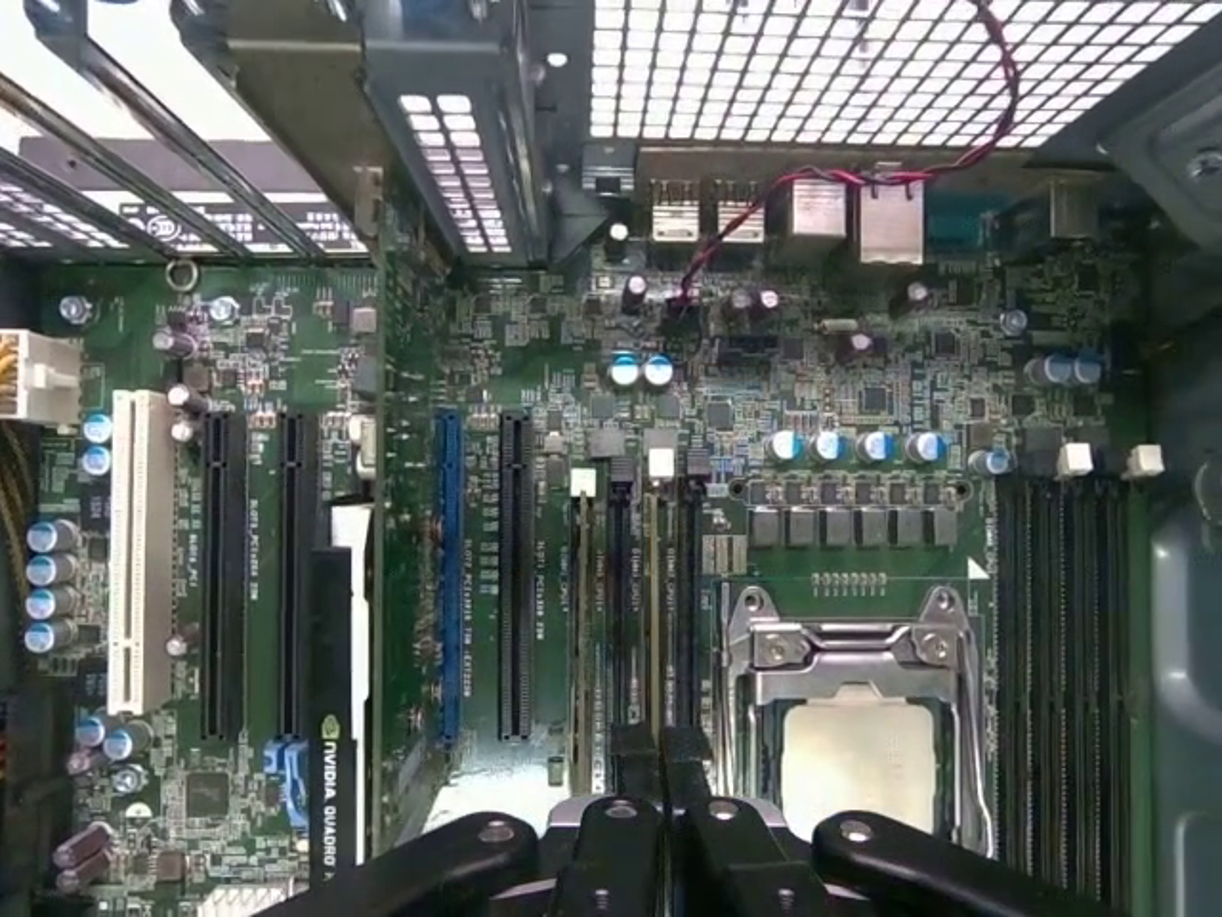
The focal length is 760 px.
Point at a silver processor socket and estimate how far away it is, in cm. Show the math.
Location: (860, 736)
Edge pixels: (719, 721), (982, 719)
Apparent span = √((982 − 719)² + (721 − 719)²) = 263 px
Physical span ≈ 7.5 cm
Depth = focal length × physical span / apparent span = 760 × 7.5 / 263 = 21.7 cm
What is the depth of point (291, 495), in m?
0.210
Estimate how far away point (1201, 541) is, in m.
0.209
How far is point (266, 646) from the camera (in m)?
0.212
